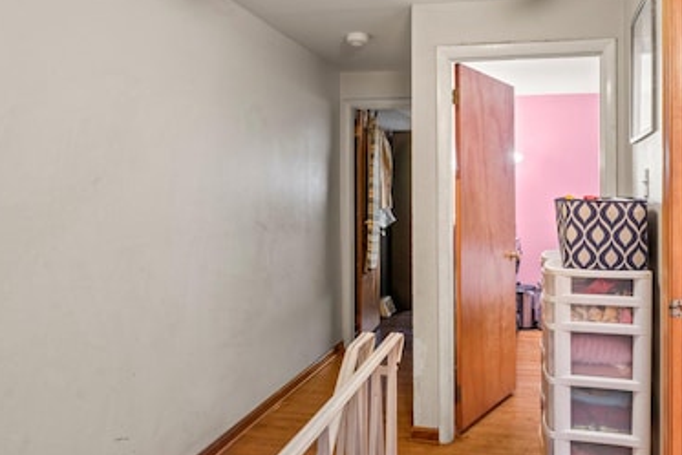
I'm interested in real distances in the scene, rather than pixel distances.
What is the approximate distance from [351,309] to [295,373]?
1.05 m

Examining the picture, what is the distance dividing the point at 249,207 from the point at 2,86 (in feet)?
4.89

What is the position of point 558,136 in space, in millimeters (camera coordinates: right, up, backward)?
(2177, 911, -5135)

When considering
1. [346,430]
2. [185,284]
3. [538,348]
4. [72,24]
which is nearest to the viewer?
[346,430]

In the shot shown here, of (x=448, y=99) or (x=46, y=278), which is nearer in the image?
(x=46, y=278)

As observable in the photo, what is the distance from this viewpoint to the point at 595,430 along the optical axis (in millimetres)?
1934

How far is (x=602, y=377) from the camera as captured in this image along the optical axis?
1895 mm

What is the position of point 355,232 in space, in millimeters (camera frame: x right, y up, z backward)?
(144, -39, -4543)

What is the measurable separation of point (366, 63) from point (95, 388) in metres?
2.93

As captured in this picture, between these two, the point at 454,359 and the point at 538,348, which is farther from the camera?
the point at 538,348

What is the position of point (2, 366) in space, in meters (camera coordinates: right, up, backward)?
(-0.93, -0.38, -1.63)

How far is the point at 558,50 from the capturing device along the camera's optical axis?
100 inches

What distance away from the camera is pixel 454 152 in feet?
9.45

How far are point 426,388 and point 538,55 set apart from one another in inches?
71.4

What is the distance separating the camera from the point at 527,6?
2.57 metres

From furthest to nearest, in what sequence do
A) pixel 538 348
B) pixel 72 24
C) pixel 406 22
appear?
pixel 538 348, pixel 406 22, pixel 72 24

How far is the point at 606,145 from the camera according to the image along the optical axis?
99.1 inches

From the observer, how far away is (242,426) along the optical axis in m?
2.92

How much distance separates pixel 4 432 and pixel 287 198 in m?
2.06

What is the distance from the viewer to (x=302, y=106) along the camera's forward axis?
369cm

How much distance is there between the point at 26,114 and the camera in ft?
5.48

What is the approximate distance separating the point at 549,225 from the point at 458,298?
111 inches
